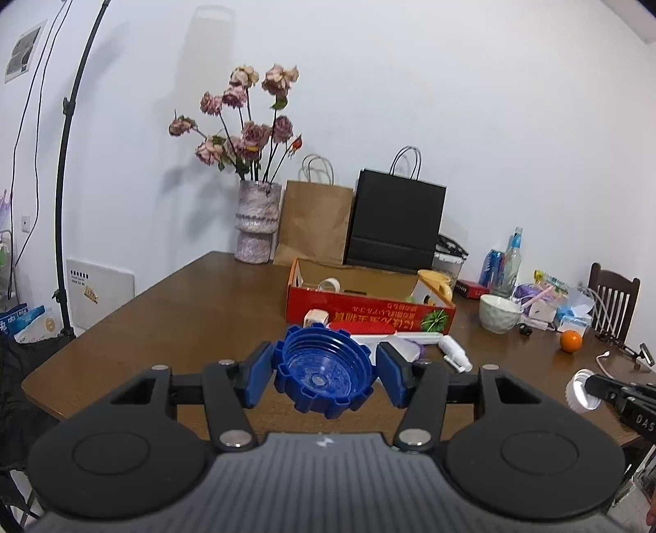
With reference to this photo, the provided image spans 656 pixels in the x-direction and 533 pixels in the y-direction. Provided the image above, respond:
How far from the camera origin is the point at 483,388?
8.0 cm

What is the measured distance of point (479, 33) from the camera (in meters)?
0.77

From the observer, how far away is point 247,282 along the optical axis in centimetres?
73.4

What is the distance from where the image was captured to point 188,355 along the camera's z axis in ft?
1.30

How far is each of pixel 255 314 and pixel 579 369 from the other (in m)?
0.74

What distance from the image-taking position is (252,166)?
827mm

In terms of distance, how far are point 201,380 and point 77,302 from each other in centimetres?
148.9

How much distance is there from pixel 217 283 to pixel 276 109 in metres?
0.44

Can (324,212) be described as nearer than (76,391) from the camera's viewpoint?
No

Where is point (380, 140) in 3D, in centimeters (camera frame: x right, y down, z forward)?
(17.4, -42.8, 90.7)

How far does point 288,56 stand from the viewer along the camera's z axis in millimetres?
833

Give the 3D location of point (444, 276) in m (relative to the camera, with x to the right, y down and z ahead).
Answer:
(0.338, 0.008, 0.833)

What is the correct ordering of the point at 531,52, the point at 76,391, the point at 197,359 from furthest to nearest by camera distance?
the point at 531,52, the point at 197,359, the point at 76,391

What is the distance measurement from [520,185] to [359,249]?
664 mm

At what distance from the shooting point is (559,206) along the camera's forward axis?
0.93m

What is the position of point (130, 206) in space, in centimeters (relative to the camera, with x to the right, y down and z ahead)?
(-74.4, -25.3, 97.2)

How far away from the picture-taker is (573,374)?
475 mm

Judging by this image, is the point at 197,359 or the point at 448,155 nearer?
the point at 197,359

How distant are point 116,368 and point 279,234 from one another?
0.70 m

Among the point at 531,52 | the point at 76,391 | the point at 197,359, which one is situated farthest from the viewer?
the point at 531,52

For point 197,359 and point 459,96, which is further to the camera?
point 459,96

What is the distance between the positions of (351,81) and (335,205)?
0.43 meters

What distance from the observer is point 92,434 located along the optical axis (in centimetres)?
4.7
